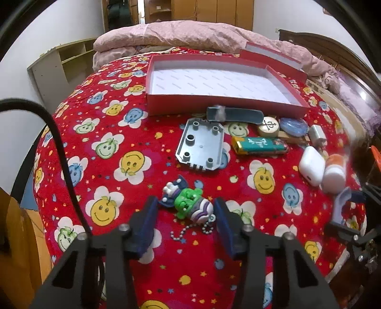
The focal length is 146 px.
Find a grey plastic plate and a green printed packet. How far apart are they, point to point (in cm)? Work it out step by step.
Grey plastic plate: at (201, 147), depth ≈ 15.6 cm
Green printed packet: at (259, 146), depth ≈ 14.8 cm
Difference across the image ≈ 6.7 cm
Depth difference = 15.6 − 14.8 = 0.8 cm
Straight-line distance = √(difference across the image² + depth difference²) = √(6.7² + 0.8²) = 6.7 cm
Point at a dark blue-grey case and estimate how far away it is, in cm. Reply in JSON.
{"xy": [234, 115], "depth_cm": 17.4}
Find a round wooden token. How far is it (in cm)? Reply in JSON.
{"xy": [269, 126], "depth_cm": 16.3}
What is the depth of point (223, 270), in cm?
9.1
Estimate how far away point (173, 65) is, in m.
0.266
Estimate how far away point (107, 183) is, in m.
0.132
